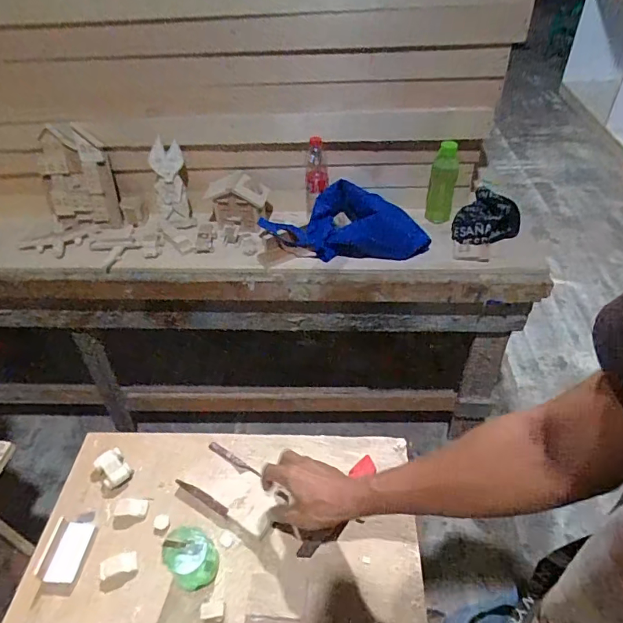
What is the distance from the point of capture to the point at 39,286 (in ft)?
3.76

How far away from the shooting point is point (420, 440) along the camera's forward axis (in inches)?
62.98

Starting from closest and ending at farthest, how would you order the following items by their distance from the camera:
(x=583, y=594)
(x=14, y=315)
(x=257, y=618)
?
(x=583, y=594), (x=257, y=618), (x=14, y=315)

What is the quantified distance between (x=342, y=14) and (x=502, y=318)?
785 millimetres

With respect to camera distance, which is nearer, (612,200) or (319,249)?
(319,249)

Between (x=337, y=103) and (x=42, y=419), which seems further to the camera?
(x=42, y=419)

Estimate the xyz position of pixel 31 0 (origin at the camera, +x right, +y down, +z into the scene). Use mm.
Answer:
(-611, -679, 993)

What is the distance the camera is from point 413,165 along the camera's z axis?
119.3 centimetres

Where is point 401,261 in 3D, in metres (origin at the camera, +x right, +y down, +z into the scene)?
(0.218, -0.121, 1.102)

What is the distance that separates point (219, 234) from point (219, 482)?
2.194 ft

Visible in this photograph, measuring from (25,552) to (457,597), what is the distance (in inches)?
39.61

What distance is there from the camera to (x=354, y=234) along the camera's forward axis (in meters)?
1.10

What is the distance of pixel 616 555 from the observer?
247 mm

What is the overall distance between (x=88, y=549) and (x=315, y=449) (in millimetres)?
344

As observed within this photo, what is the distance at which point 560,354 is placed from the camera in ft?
5.80

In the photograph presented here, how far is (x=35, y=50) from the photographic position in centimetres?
107.3

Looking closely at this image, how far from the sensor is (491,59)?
1005 millimetres

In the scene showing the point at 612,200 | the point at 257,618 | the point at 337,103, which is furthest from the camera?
the point at 612,200

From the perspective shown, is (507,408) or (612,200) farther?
(612,200)

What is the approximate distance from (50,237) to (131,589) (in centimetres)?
91.5

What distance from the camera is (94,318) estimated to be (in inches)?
48.67

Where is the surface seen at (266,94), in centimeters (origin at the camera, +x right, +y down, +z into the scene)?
(-10.8, -51.4, 107.9)

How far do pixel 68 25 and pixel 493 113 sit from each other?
1027 mm
